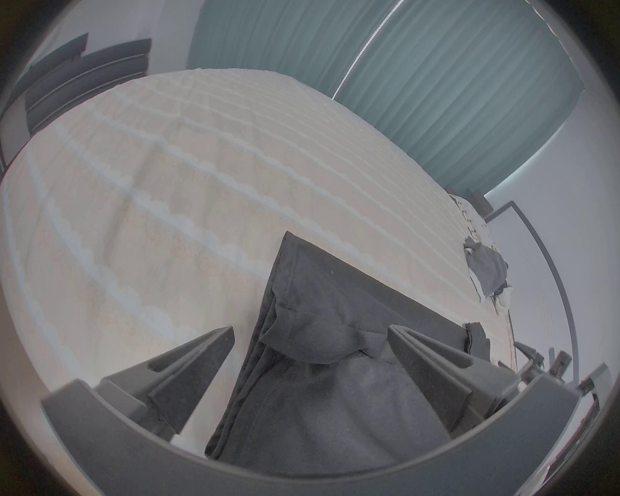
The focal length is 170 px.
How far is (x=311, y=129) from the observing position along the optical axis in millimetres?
363

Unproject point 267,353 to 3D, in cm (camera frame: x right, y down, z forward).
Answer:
(-3.2, 8.0, 11.3)

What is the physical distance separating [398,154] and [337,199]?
0.834m

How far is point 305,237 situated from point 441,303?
0.969ft

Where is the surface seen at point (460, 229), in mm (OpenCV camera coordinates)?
(792, -98, 689)

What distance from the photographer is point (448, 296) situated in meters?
0.290

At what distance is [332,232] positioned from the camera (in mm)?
211

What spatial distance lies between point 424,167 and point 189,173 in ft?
5.878

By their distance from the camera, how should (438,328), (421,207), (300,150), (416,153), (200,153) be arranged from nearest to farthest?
1. (200,153)
2. (438,328)
3. (300,150)
4. (421,207)
5. (416,153)

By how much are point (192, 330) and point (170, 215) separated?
4.08 inches

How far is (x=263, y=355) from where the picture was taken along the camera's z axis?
0.364ft

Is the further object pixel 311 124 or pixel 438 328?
pixel 311 124

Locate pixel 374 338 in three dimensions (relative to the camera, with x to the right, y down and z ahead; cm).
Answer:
(7.0, 9.7, 15.9)

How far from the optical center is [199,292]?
0.371 ft

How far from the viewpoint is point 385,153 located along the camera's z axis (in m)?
0.605

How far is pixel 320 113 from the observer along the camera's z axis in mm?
510

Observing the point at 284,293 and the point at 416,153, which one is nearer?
the point at 284,293

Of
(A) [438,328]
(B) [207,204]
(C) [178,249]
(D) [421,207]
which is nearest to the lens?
(C) [178,249]

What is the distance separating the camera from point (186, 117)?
19.6 centimetres

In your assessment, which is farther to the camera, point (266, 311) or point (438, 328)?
point (438, 328)

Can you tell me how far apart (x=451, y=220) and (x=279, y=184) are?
0.856 meters

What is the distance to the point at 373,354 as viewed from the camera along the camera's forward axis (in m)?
0.148

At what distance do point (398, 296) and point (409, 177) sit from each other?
59.5cm
